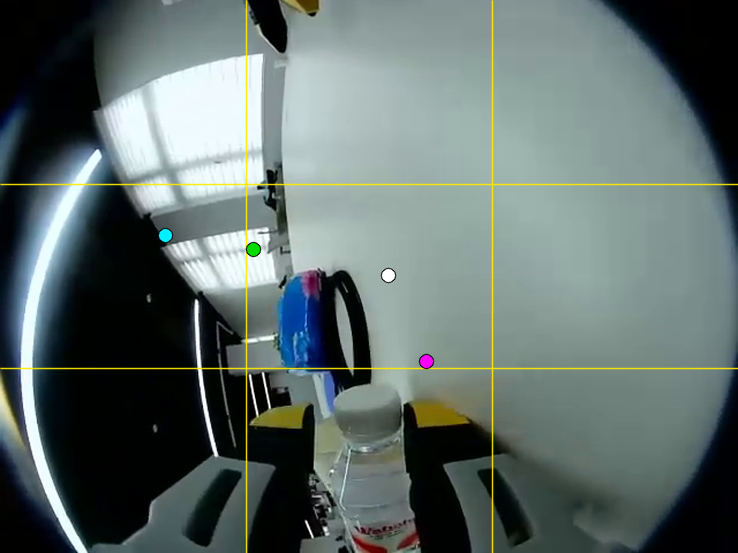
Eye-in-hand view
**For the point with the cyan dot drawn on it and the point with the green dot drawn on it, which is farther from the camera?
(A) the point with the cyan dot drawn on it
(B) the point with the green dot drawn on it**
(B) the point with the green dot drawn on it

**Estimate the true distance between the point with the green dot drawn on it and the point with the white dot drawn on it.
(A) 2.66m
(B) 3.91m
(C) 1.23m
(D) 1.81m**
(B) 3.91m

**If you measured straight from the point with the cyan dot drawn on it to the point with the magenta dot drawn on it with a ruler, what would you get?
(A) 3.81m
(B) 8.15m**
(A) 3.81m

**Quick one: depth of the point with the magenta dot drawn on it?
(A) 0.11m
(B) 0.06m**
(A) 0.11m

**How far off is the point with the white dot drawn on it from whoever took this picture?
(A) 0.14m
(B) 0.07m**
(A) 0.14m

